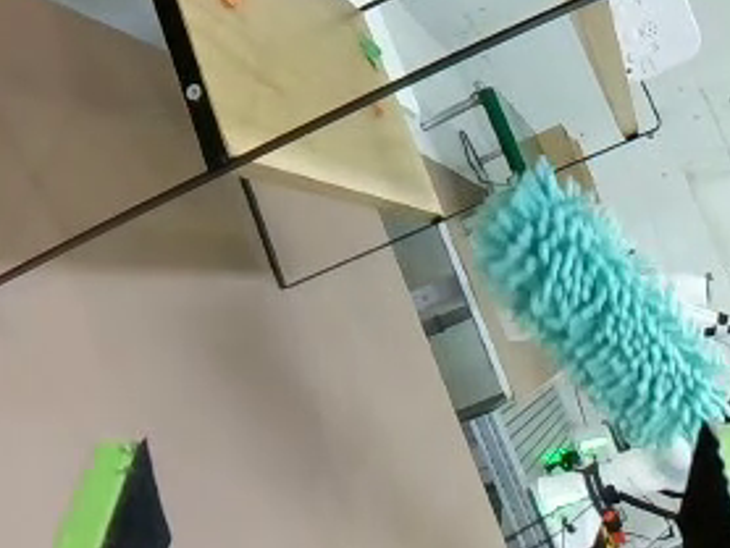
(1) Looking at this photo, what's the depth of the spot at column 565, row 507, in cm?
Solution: Maybe 203.6cm.
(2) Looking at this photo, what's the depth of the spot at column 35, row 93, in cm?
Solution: Maybe 58.6cm.
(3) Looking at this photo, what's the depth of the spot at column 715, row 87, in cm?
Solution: Maybe 368.1cm.
